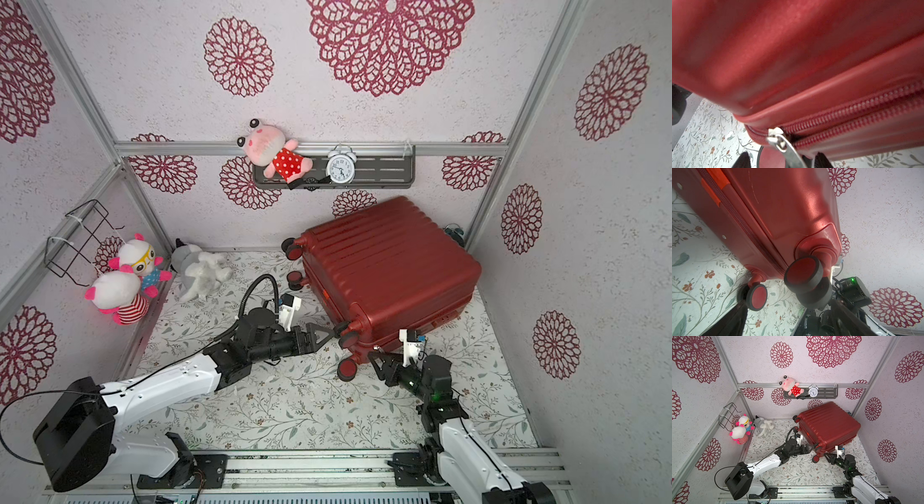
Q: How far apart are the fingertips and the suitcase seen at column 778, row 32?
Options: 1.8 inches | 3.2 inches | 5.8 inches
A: 3.2 inches
